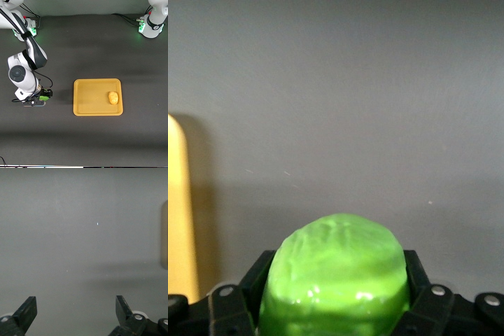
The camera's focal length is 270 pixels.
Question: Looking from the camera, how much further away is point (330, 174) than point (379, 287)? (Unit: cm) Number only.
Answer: 19.1

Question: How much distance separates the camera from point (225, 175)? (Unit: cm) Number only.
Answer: 31.0

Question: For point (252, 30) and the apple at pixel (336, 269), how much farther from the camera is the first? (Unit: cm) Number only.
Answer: 17.3

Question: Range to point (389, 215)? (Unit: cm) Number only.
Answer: 30.3

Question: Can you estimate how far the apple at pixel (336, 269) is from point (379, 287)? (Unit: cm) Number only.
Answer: 1.9

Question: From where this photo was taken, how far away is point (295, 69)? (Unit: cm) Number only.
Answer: 28.9

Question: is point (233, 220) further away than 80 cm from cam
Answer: No.

